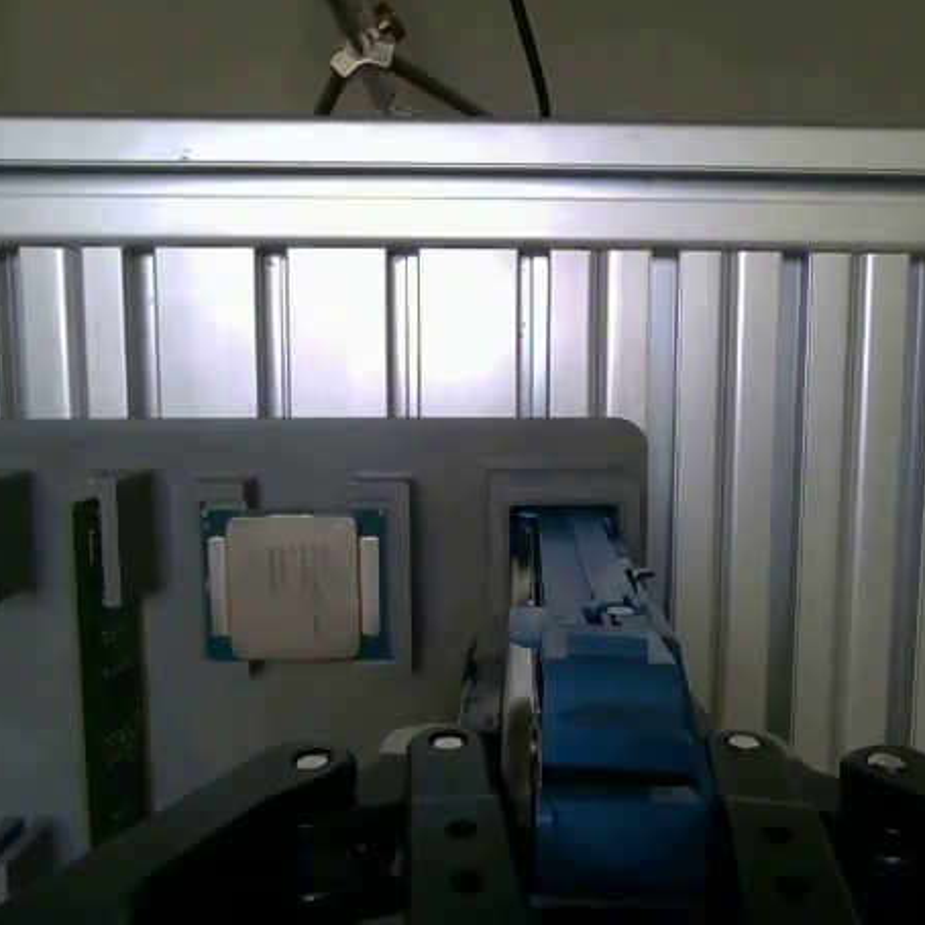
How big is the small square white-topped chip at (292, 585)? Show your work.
True span ≈ 4.2 cm
Endpoints: (292, 516), (292, 659)
Span in the image = 659 − 516 = 143 px
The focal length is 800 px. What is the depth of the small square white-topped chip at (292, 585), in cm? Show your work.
Distance from the camera = focal length × true span ÷ span in the image = 800 × 4.2 ÷ 143 = 23.5 cm
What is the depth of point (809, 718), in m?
0.255
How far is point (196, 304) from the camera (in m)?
0.239
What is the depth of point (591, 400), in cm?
24.5
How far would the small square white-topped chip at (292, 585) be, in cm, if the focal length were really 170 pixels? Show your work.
Distance from the camera = focal length × true span ÷ span in the image = 170 × 4.2 ÷ 143 = 5.0 cm
